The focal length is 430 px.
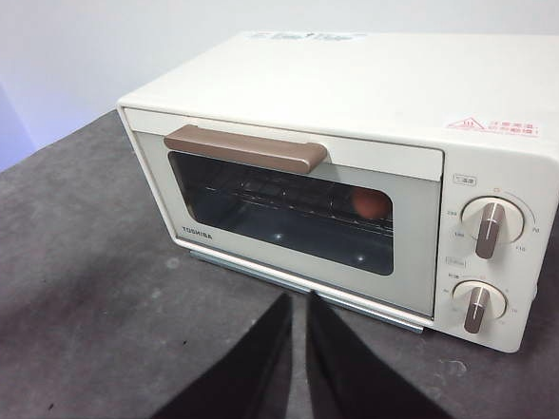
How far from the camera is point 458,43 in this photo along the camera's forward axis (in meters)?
0.381

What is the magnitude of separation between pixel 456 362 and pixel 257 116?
26.0 cm

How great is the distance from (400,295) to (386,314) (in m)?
0.032

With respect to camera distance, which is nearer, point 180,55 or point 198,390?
point 198,390

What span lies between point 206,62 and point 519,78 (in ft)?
0.955

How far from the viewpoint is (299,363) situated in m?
0.380

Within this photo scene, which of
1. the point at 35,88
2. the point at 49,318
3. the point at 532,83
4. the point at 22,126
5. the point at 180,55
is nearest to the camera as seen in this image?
the point at 532,83

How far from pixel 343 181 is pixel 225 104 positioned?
0.119 meters

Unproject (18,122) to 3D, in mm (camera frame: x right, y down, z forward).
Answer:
(-703, -237, 1186)

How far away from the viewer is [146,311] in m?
0.459

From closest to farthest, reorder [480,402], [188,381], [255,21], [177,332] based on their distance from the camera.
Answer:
[480,402]
[188,381]
[177,332]
[255,21]

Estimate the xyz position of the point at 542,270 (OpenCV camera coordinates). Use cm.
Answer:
(26.0, 6.0, 41.8)

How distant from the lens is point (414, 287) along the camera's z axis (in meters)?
0.342

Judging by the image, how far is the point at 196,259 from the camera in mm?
512

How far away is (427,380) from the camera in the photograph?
13.72 inches

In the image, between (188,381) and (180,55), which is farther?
(180,55)

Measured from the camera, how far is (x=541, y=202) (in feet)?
0.794

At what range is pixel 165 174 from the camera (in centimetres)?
43.2

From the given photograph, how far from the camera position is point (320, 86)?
348 mm

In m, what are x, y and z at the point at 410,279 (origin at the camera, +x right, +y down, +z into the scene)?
(0.104, 0.056, 0.339)

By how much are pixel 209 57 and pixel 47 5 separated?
694 mm

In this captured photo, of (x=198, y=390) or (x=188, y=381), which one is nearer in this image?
(x=198, y=390)

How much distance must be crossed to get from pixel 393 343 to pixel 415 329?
29 millimetres
